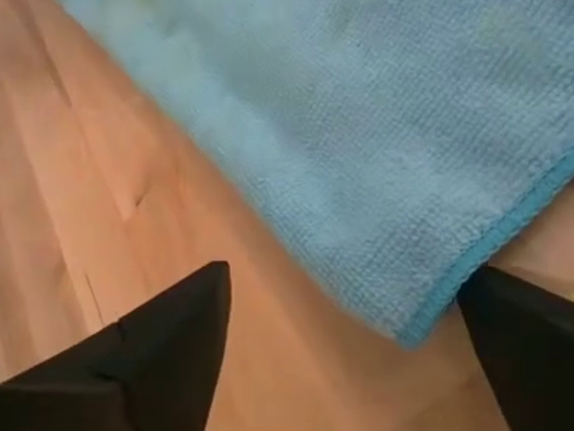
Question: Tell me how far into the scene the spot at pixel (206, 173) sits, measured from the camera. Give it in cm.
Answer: Around 17.0 centimeters.

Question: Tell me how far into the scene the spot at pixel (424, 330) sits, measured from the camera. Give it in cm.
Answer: Around 10.6 centimeters.

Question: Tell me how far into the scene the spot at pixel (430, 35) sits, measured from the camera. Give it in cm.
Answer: Around 11.3 centimeters.

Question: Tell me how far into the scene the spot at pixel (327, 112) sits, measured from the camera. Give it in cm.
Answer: Around 13.0 centimeters.

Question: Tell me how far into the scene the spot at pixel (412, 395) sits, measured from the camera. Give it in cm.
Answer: Around 11.5 centimeters.

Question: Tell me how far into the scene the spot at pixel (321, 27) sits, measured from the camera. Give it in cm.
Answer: Around 13.5 centimeters.

